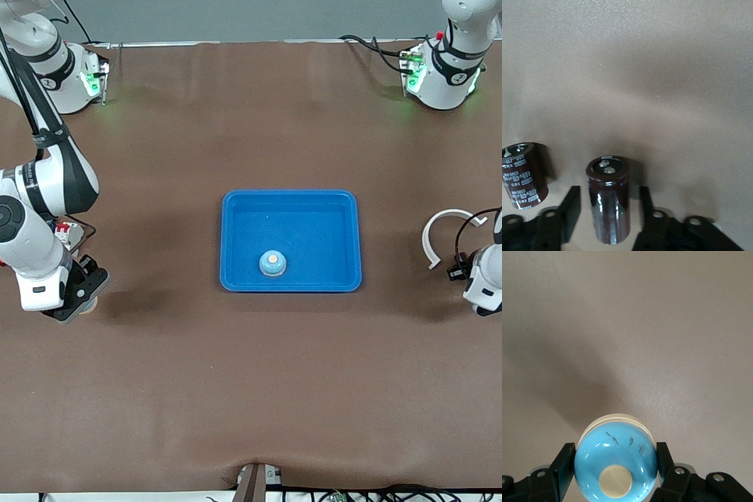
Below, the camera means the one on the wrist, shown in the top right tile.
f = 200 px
1. Based on the wrist camera, what up or down move of the end effector aligns it with the dark brown capacitor at pixel (608, 201) (mm)?
Should be 16 millimeters up.
2. Find the depth of the dark brown capacitor at pixel (608, 201). Measure in mm.
132 millimeters or so.
